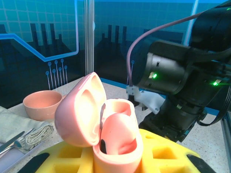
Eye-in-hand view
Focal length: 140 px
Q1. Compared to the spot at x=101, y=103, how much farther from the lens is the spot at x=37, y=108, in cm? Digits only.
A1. 32.6

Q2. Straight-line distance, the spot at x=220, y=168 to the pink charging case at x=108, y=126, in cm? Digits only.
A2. 44.6

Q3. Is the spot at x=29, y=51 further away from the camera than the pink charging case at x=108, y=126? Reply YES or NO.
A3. YES

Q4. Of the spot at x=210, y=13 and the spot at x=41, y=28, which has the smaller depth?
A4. spot at x=210, y=13

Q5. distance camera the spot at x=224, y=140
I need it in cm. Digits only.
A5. 45.7

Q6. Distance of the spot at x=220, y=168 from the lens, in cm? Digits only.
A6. 36.4

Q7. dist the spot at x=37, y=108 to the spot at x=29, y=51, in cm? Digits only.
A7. 27.1

